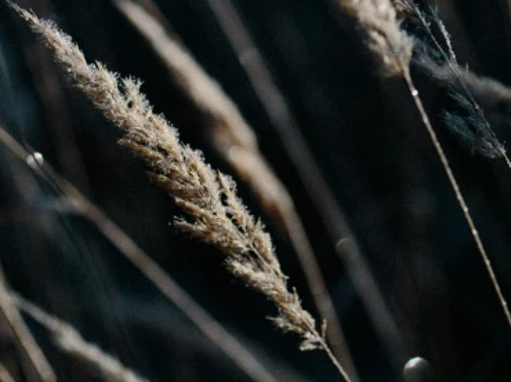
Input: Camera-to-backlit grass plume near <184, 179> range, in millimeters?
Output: 329 mm
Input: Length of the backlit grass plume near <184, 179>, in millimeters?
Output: 140 mm
